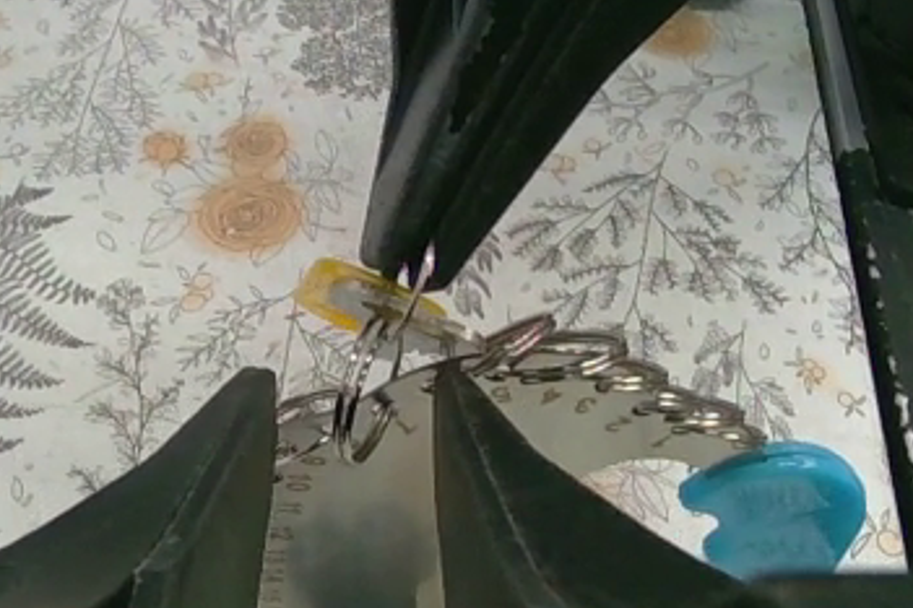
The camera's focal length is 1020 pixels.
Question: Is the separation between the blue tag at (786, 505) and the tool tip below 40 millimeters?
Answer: no

